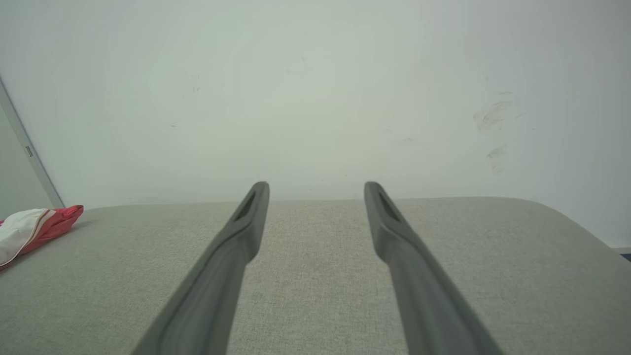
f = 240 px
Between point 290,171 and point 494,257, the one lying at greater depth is point 290,171.
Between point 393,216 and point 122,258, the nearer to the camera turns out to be point 393,216.
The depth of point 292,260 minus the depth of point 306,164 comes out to -34.9 cm.
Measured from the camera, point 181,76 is 63.7 cm away.
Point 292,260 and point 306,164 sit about 37.8 cm from each other.
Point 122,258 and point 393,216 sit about 44.7 cm from each other.
